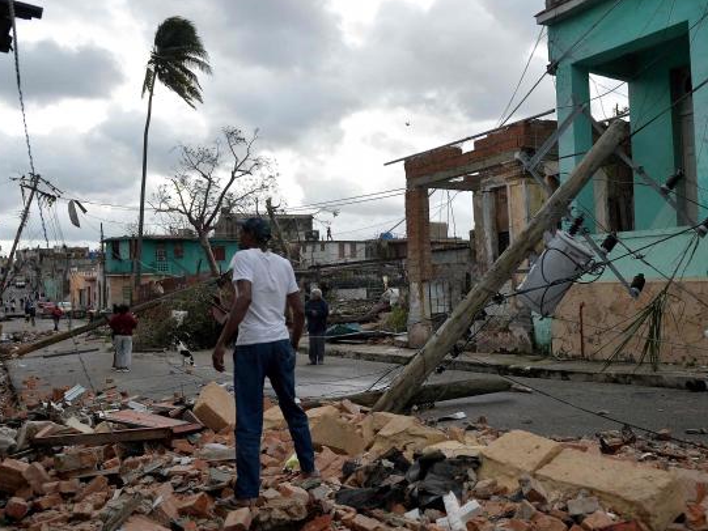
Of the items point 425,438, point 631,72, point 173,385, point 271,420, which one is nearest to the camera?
point 425,438

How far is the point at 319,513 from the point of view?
13.2ft

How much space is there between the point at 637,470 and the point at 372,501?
5.19 feet

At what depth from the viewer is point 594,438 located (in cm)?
669

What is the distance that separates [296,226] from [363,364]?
34964 millimetres

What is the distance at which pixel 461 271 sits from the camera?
22.8m

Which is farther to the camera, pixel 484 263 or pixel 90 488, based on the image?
pixel 484 263

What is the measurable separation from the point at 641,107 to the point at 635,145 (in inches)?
31.9

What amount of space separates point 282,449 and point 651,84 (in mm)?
12294

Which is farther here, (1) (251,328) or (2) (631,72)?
(2) (631,72)

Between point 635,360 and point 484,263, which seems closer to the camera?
point 635,360

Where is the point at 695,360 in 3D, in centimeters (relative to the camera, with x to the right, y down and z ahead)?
(564, 156, 1182)

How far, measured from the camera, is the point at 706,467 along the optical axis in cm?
510

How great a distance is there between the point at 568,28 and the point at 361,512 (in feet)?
43.1

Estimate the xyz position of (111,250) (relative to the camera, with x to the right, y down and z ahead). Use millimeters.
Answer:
(-17108, -1073, 51010)

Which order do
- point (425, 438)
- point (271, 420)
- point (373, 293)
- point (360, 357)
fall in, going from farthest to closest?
1. point (373, 293)
2. point (360, 357)
3. point (271, 420)
4. point (425, 438)

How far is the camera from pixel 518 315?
1621 centimetres

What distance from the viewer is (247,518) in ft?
13.6

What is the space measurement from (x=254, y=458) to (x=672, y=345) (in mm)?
9784

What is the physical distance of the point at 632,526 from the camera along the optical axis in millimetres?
3598

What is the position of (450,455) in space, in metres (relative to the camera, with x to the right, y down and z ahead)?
(0.68, 1.34, 5.08)

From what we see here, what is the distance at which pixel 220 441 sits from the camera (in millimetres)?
6907

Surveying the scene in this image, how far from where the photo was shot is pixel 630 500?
3813mm
